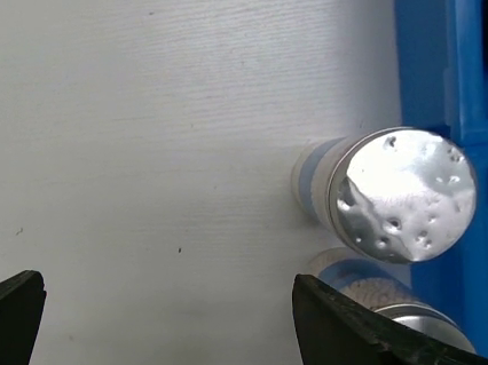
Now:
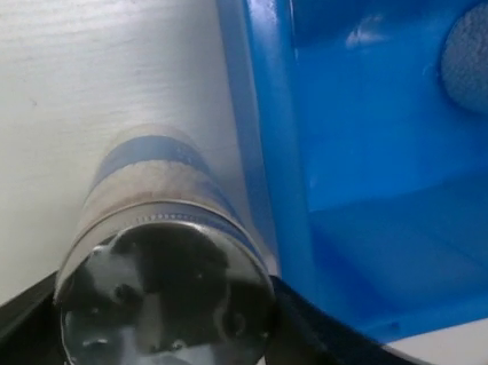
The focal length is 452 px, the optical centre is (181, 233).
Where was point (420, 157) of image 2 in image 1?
out of view
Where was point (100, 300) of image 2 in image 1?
moved
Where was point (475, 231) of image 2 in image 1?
out of view
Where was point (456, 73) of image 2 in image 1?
out of view
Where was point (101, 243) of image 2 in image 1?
moved
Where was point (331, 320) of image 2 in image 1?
on the gripper
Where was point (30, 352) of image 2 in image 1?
on the gripper
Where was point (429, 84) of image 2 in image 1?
out of view
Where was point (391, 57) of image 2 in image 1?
out of view
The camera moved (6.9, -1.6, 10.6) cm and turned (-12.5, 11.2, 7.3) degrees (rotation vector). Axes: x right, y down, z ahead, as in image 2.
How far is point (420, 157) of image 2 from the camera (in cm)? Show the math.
Match in image 1: out of view, so can't triangulate
Estimated depth ≈ 26.1 cm
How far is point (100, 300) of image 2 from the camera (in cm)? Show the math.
Match in image 1: it moved, so can't triangulate
Estimated depth ≈ 11.0 cm
